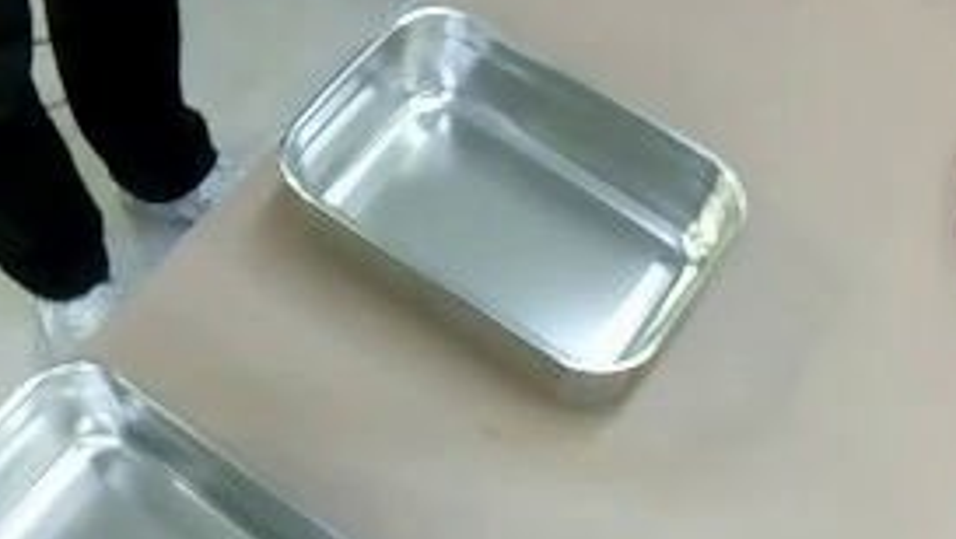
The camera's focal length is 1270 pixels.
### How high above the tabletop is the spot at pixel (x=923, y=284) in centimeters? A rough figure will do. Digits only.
0

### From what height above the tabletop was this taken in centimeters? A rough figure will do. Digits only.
51

